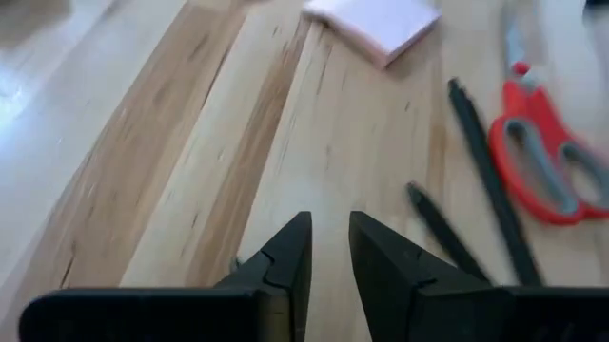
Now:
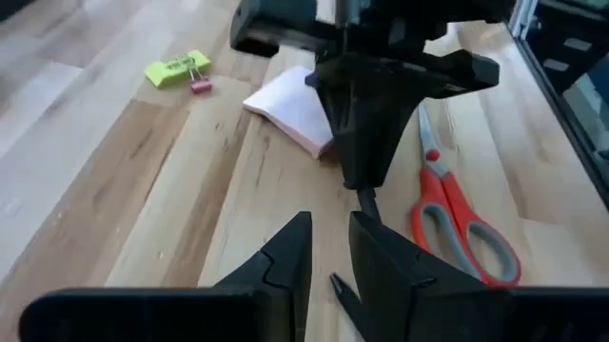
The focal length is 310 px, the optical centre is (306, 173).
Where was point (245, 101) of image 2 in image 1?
[304, 6]
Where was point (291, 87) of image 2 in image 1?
out of view
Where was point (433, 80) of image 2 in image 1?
moved
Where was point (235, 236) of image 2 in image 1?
[296, 141]
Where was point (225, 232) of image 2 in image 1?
[285, 137]
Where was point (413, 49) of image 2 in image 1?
moved
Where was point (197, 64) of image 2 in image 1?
out of view
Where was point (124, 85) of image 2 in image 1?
out of view
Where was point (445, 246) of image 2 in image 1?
[530, 167]
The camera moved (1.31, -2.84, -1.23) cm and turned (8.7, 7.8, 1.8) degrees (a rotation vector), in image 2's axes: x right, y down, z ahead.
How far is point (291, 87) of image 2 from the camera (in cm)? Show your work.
Same point in image 1: out of view, so can't triangulate
Depth by eye: about 25.9 cm
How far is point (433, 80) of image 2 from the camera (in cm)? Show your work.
Same point in image 1: it moved, so can't triangulate
Depth by eye: about 17.5 cm
